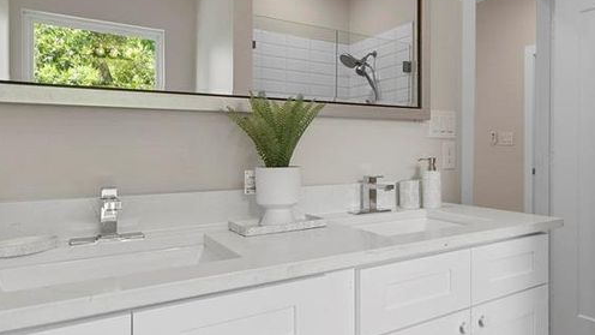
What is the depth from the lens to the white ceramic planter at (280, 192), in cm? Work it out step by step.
Edges: (276, 167), (276, 225)
Physical size across the view ≈ 16.0 cm
Apparent size = 225 − 167 = 58 px
Focal length ≈ 450 px
Depth = focal length × physical size ÷ apparent size = 450 × 16.0 ÷ 58 = 124.1 cm
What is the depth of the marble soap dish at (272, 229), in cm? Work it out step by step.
Edges: (229, 230), (326, 222)
Physical size across the view ≈ 26.6 cm
Apparent size = √((326 − 229)² + (230 − 222)²) = 97 px
Depth = focal length × physical size ÷ apparent size = 450 × 26.6 ÷ 97 = 123.4 cm
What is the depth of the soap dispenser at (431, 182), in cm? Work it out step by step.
Edges: (428, 156), (432, 208)
Physical size across the view ≈ 19.8 cm
Apparent size = √((432 − 428)² + (208 − 156)²) = 52 px
Depth = focal length × physical size ÷ apparent size = 450 × 19.8 ÷ 52 = 171.3 cm
